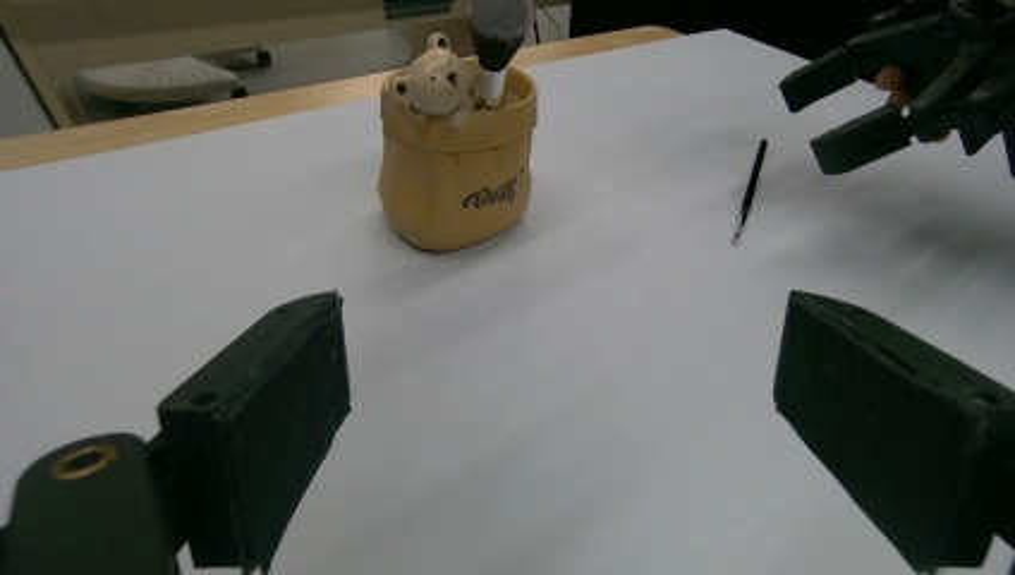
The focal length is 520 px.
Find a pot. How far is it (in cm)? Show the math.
Location: (458, 164)
Opposite edges: (454, 251), (459, 59)
Size in pixels = √((459 - 454)² + (251 - 59)²) = 192 px
True size ≈ 9.6 cm
Distance from the camera = focal length × true size / size in pixels = 520 × 9.6 / 192 = 26.0 cm
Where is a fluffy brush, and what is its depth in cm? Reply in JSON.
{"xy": [496, 37], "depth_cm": 18.4}
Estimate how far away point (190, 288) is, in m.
0.252
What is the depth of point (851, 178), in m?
0.377
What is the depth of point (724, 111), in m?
0.450
